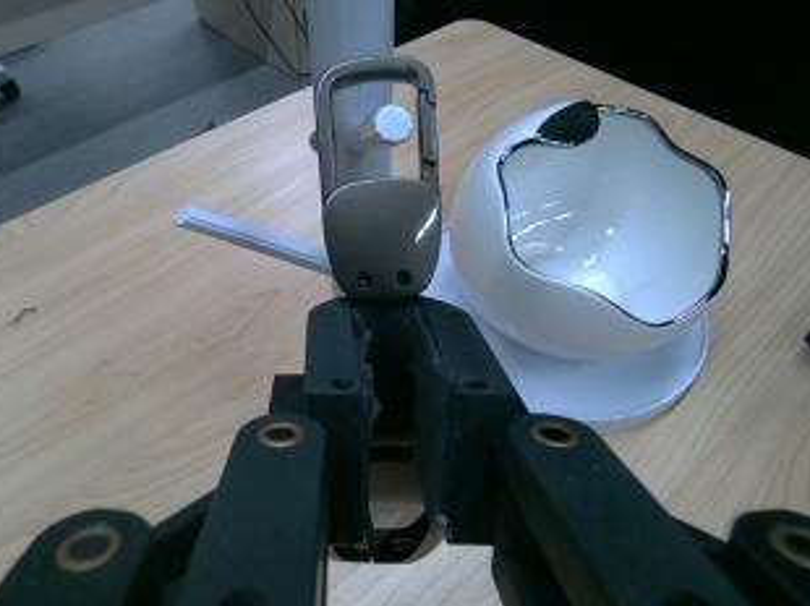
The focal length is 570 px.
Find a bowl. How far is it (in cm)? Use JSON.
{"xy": [589, 223], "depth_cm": 33.0}
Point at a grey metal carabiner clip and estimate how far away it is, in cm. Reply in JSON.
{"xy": [382, 215], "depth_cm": 11.0}
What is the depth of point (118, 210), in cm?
42.3
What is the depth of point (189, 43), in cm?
181.0
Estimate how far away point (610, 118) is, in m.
0.29
